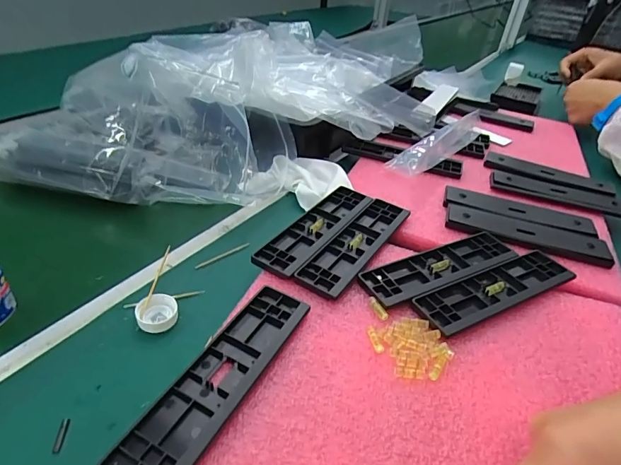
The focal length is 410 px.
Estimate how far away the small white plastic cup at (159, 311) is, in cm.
32.1
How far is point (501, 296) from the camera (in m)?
0.35
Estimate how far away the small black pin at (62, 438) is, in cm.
24.4
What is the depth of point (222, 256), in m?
0.39
